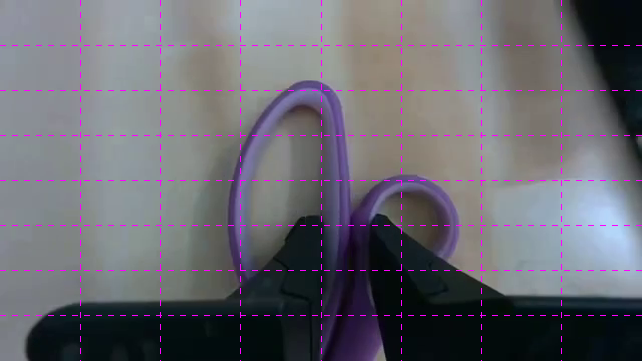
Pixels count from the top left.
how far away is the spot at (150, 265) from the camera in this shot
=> 7.4 cm.
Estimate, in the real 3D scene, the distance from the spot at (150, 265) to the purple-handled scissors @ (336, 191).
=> 4.7 cm.
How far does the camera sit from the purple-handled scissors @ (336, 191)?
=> 8.2 cm.
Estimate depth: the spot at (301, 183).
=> 8.3 cm.
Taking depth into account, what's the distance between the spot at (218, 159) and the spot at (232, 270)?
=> 2.7 cm.
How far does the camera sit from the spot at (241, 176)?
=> 7.8 cm.
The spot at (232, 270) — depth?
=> 7.7 cm.
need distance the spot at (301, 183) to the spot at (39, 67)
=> 7.1 cm.
